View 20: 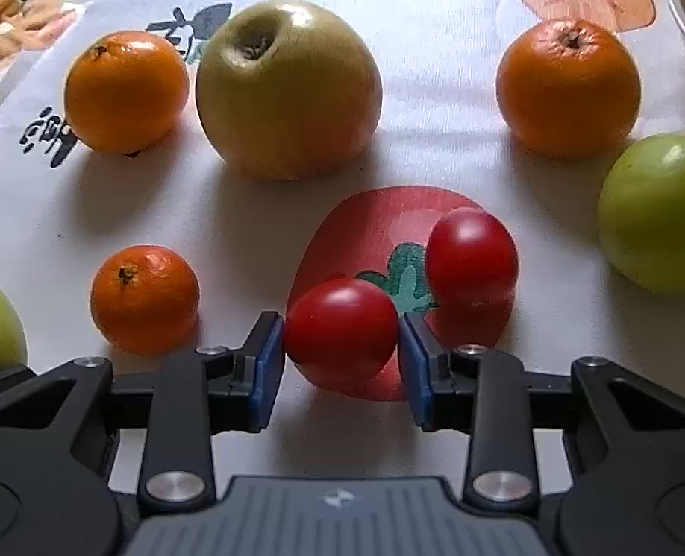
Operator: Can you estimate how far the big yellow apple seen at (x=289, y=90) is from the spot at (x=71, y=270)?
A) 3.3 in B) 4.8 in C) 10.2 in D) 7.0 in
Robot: B
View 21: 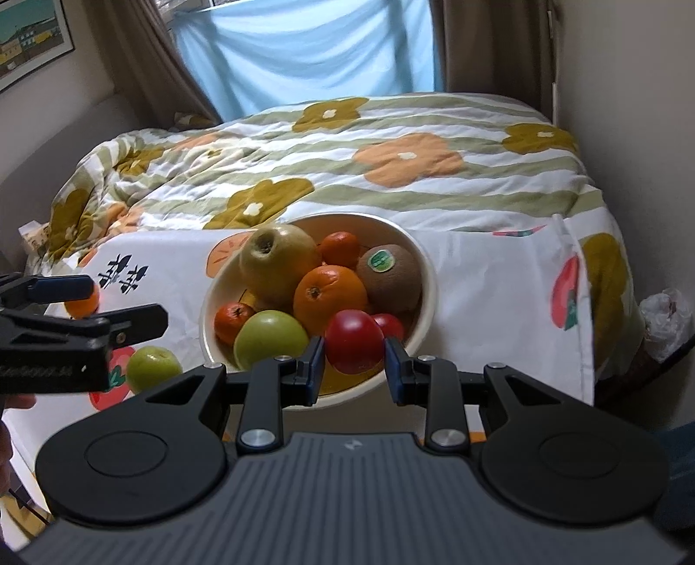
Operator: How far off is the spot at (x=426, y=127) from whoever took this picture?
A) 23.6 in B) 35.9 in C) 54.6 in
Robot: B
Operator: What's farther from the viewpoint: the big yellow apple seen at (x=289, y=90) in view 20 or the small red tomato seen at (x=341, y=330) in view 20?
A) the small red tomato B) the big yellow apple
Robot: B
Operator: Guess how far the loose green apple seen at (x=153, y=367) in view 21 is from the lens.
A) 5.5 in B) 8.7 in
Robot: B
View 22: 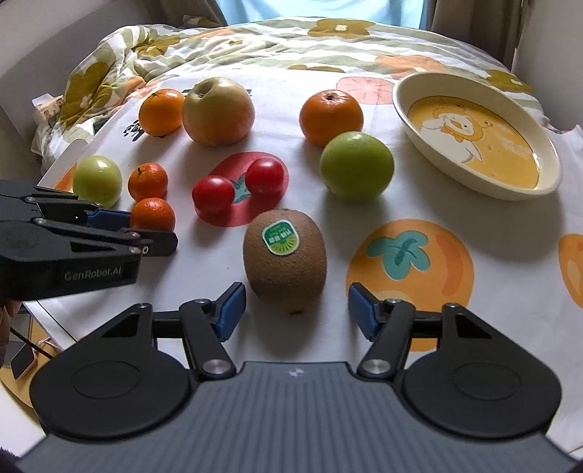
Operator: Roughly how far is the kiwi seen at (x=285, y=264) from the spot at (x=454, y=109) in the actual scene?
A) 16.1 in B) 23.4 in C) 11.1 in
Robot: C
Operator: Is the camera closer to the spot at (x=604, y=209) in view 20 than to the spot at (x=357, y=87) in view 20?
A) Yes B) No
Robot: A
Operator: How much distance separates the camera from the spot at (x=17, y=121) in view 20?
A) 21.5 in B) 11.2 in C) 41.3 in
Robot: B
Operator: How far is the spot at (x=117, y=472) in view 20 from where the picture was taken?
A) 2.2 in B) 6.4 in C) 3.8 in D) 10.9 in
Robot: B
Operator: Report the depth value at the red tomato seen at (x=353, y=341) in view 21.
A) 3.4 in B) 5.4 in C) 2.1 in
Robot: B
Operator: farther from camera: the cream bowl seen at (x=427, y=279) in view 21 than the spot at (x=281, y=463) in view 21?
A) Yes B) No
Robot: A
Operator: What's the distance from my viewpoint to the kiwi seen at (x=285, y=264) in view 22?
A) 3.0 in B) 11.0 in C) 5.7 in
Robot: C
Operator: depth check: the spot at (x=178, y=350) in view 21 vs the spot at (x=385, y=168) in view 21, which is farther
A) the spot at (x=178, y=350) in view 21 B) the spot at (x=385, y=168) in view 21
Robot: B
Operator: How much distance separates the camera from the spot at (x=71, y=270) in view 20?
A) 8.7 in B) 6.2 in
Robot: A
